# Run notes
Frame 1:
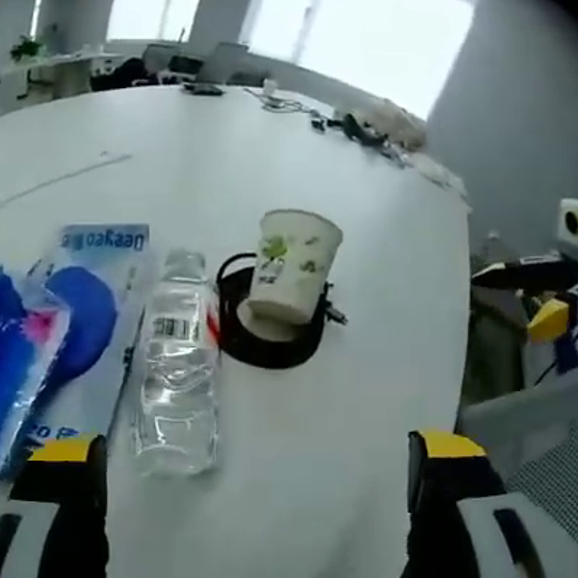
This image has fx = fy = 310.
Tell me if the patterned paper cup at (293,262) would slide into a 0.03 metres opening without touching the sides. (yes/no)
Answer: no
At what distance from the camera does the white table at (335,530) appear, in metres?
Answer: approximately 0.161 metres
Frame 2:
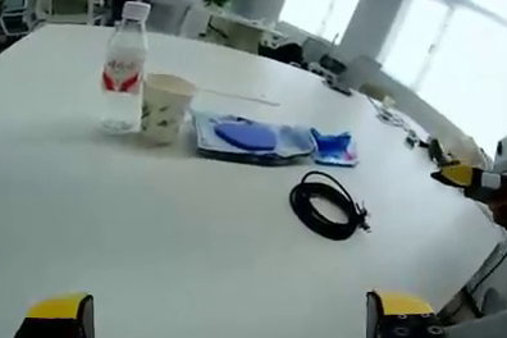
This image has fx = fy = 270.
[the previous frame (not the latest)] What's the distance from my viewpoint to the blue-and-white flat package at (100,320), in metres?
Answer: approximately 0.213 metres
